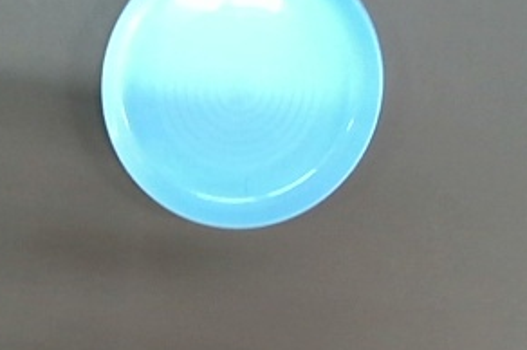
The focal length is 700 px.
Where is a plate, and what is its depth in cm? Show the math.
Location: (244, 62)
Edge pixels: (101, 84), (381, 84)
Apparent size = 381 - 101 = 280 px
True size ≈ 18.6 cm
Depth = focal length · true size / apparent size = 700 · 18.6 / 280 = 46.5 cm
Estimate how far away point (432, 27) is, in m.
0.47
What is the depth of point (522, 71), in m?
0.48
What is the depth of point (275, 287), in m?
0.52
